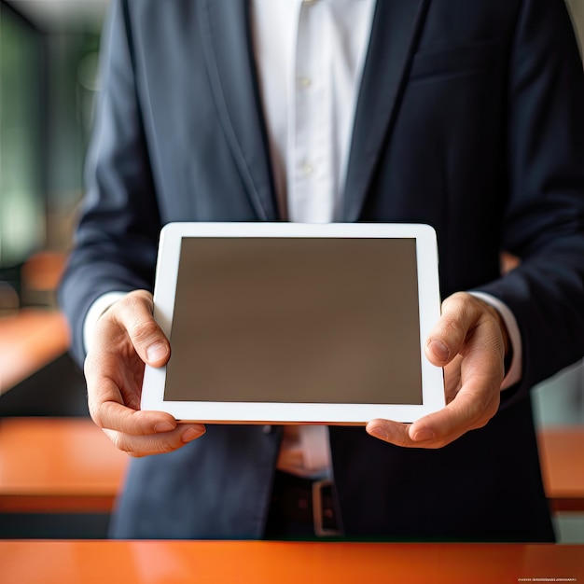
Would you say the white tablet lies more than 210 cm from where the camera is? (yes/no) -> No.
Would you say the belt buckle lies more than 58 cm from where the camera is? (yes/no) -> Yes.
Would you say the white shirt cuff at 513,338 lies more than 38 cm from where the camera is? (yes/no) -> Yes.
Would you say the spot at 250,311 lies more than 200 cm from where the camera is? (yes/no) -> No.
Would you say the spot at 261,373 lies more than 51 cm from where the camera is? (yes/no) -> Yes.
